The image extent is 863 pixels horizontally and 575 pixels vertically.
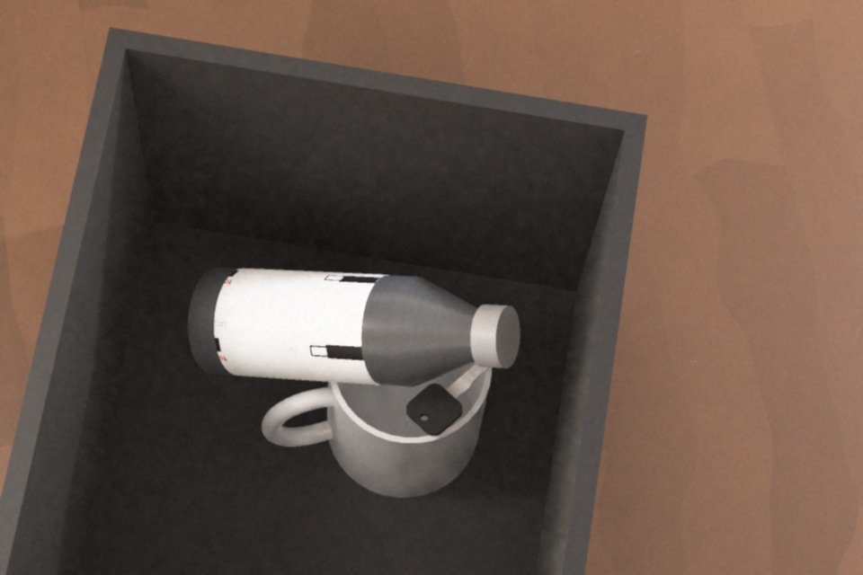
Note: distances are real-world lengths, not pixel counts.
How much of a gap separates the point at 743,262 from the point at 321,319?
0.304 metres

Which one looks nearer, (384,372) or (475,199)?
(384,372)

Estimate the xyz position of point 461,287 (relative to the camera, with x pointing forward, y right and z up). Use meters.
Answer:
(1.326, 0.017, 0.000)

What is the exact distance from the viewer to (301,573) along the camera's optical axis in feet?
4.145

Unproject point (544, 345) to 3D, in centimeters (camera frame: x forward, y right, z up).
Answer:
(131.6, 6.3, -3.2)

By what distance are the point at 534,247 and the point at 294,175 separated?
0.453 feet

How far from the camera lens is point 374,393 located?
1.297 meters

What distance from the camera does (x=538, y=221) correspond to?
124.4 centimetres

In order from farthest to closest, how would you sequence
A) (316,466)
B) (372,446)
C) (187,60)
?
1. (316,466)
2. (372,446)
3. (187,60)

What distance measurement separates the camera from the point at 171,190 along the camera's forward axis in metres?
1.284

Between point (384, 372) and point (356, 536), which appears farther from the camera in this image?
point (356, 536)

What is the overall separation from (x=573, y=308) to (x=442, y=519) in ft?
0.469

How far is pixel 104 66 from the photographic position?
1124 mm

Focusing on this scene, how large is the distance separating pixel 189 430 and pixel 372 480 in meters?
0.107

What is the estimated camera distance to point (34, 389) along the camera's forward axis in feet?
3.497

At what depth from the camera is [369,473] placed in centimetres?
125.3

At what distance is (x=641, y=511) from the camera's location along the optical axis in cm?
128.9
